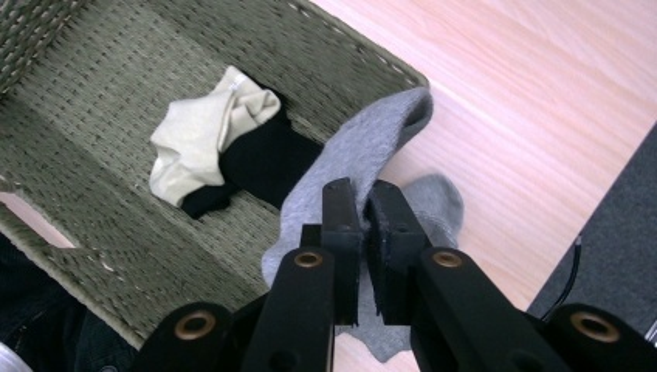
In three-dimensional space, how far apart are the point at (219, 191) and the point at (99, 42)?
Answer:
22.8 cm
Figure out whether the point at (572, 327) or the point at (75, 323) is nearer the camera.
Answer:
the point at (572, 327)
Give an estimate of the distance between the point at (96, 76) and the point at (75, 323).
Answer:
27.5 cm
Would you say the point at (99, 42) lies more than 70 cm from where the camera is?
Answer:
no
How far does the camera sit from the point at (96, 76)?
Answer:
36.6 cm
The point at (155, 73) is less than 20 cm from camera, true?
Answer:
no
